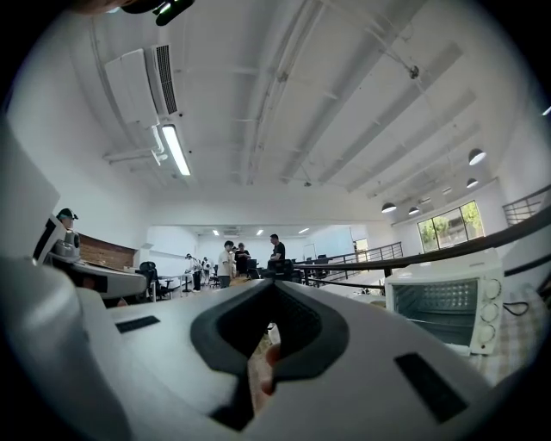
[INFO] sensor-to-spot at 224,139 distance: 2.3 m
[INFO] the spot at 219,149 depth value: 2.5 m
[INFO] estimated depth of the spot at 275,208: 3.9 m
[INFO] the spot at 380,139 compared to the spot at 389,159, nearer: The spot at 380,139
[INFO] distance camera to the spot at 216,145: 2.4 m
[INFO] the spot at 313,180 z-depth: 4.4 m
